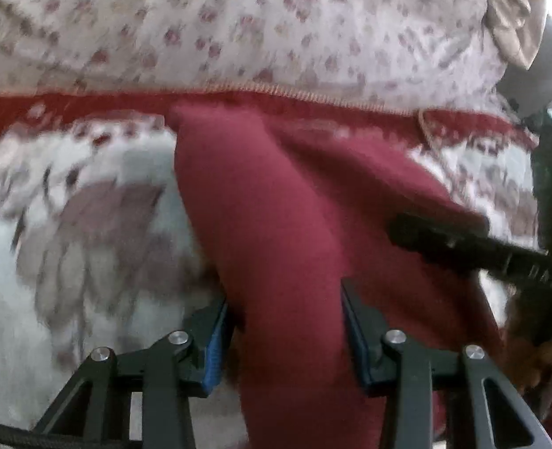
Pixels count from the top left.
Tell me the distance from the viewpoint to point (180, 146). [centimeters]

Point (180, 146) sits about 17.0 centimeters away.

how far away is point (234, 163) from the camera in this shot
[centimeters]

About 14.4 centimeters.

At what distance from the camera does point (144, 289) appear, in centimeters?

Estimated at 16.6 centimeters.

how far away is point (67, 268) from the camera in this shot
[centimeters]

Estimated at 15.2 centimeters.

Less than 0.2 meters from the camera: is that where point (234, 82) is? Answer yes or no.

No.

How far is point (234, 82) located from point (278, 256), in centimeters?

Somewhere around 35.8 centimeters.

